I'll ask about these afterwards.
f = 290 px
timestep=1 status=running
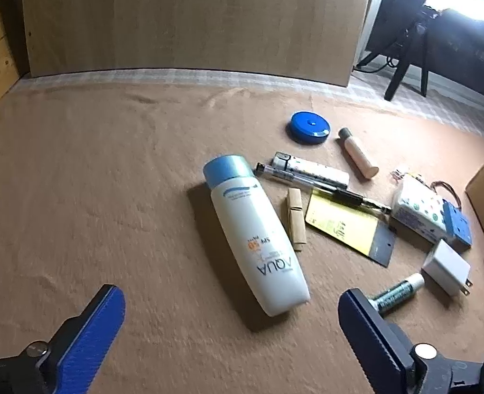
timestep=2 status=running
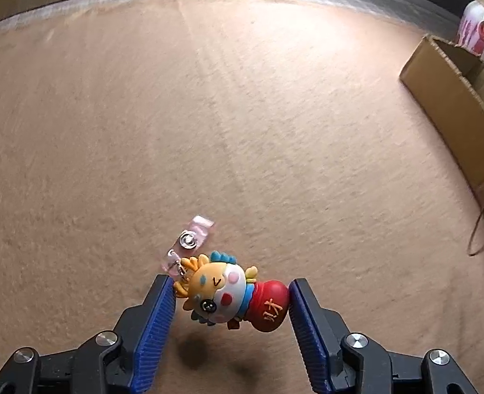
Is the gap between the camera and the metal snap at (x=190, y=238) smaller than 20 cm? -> Yep.
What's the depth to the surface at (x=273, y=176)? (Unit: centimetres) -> 17.6 cm.
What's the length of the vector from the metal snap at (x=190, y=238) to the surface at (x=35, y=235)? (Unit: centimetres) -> 8.8 cm.
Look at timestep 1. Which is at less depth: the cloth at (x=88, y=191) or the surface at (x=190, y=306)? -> The surface at (x=190, y=306).
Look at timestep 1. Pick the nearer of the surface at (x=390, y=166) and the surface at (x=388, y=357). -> The surface at (x=388, y=357).
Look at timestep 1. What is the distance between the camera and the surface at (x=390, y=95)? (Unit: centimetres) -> 44.5 cm.
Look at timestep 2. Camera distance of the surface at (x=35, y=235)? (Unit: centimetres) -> 13.0 cm.
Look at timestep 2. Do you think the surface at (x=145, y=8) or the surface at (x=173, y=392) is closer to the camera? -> The surface at (x=173, y=392).
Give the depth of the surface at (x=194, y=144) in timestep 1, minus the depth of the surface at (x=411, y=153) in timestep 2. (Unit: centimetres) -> 9.2 cm.
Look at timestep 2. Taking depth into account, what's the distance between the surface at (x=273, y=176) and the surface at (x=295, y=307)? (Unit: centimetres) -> 8.9 cm.
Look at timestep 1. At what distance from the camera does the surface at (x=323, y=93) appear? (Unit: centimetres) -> 41.9 cm.
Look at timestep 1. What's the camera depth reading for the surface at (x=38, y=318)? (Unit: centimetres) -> 17.5 cm.
